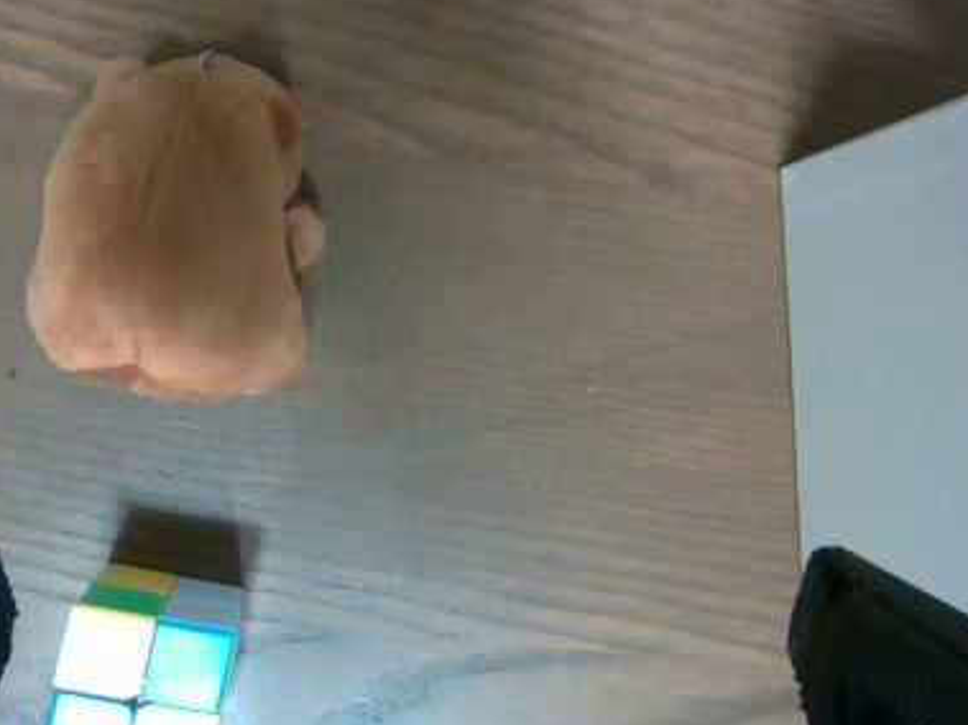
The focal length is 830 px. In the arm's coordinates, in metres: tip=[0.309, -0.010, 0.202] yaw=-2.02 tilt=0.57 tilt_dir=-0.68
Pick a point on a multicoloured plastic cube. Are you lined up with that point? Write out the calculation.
Multicoloured plastic cube: at (146, 652)
Spot straight below the gripper: (302, 445)
Error right in the image: about -0.049 m
Error up in the image: about -0.059 m
Image right, in the arm's axes = (cos(yaw), sin(yaw)) = (cos(-2.02), sin(-2.02)) = (-0.434, -0.901)
Image up, in the arm's axes = (-sin(yaw), cos(yaw)) = (0.901, -0.434)
Move = error right * image right + error up * image up = -0.049 * (-0.434, -0.901) + (-0.059) * (0.901, -0.434) = (-0.032, 0.070) m
Target = tip + move = (0.309, -0.010) + (-0.032, 0.070) = (0.277, 0.060) m
Length of the move = sqrt((-0.032)^2 + 0.070^2) = 0.077 m
Lined up (within 0.02 m)? 0.077 >= 0.02, so no
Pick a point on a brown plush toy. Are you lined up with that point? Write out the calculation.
Brown plush toy: at (164, 305)
Spot straight below the gripper: (302, 445)
Error right in the image: about -0.042 m
Error up in the image: about 0.044 m
Image right, in the arm's axes = (cos(yaw), sin(yaw)) = (cos(-2.02), sin(-2.02)) = (-0.434, -0.901)
Image up, in the arm's axes = (-sin(yaw), cos(yaw)) = (0.901, -0.434)
Move = error right * image right + error up * image up = -0.042 * (-0.434, -0.901) + 0.044 * (0.901, -0.434) = (0.058, 0.019) m
Target = tip + move = (0.309, -0.010) + (0.058, 0.019) = (0.367, 0.009) m
Length of the move = sqrt(0.058^2 + 0.019^2) = 0.061 m
Lined up (within 0.02 m)? 0.061 >= 0.02, so no
